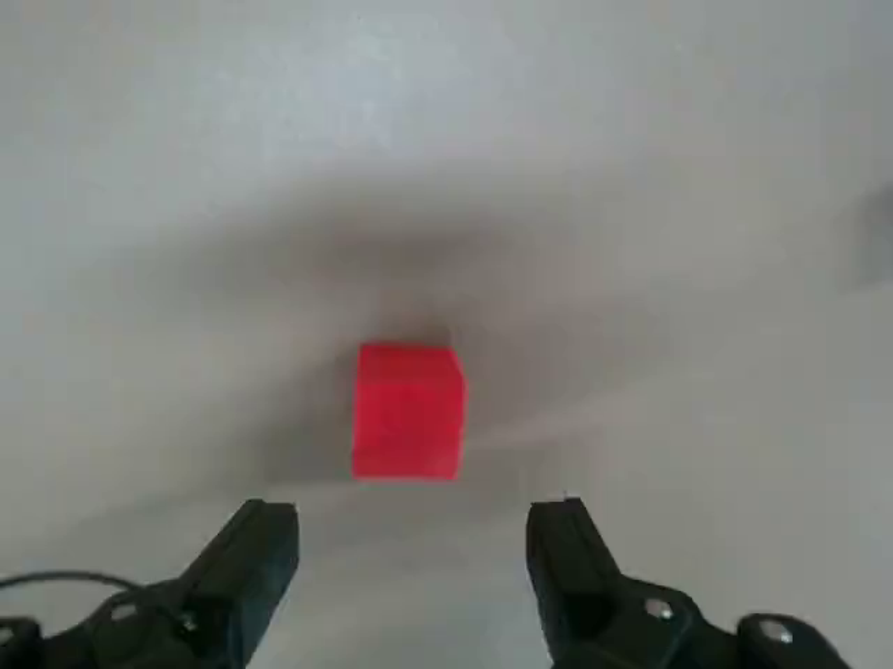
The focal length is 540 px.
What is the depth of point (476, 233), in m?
0.19
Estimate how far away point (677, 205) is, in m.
0.19
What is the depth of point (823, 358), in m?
0.22
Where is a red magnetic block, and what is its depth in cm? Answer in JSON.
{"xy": [410, 383], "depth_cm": 16.4}
